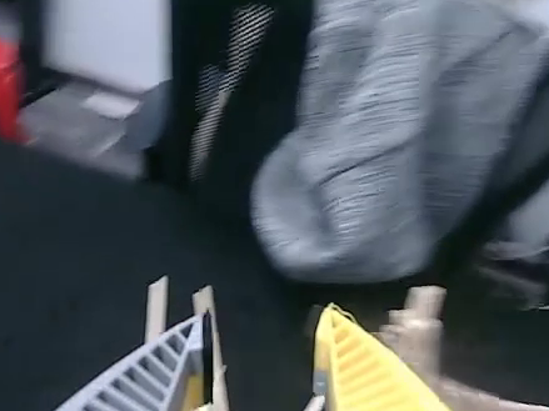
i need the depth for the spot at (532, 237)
~166.3 centimetres.
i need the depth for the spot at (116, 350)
~37.7 centimetres.
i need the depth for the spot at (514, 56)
~45.1 centimetres.
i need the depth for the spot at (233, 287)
~45.4 centimetres.
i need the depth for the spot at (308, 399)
~38.5 centimetres.
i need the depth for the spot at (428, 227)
~52.0 centimetres.
